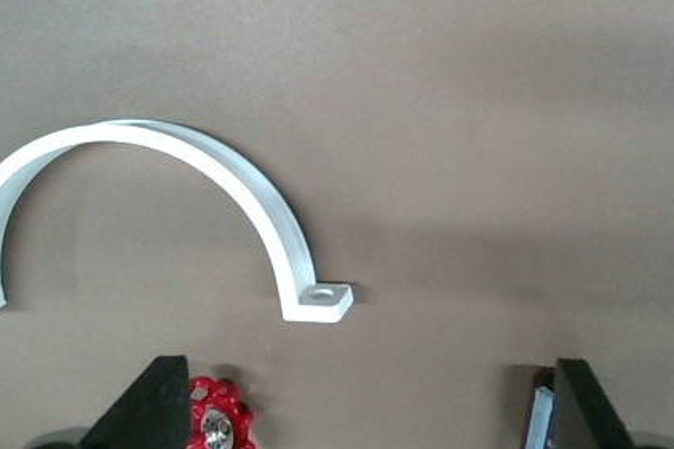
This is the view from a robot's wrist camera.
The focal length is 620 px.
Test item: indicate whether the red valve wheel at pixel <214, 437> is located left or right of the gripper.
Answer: The answer is left.
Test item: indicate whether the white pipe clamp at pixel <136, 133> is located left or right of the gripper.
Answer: The answer is left.
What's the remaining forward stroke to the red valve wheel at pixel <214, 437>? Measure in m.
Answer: Estimated 0.10 m.
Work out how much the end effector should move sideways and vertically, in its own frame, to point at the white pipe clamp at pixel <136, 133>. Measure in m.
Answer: Move 0.11 m left and 0.06 m up.
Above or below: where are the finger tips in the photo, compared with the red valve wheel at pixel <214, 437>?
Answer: In the photo, the finger tips are above the red valve wheel at pixel <214, 437>.
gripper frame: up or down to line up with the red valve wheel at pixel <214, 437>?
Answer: It's down in the gripper's frame.
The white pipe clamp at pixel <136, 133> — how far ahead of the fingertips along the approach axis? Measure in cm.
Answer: 10 cm in the pointing direction.
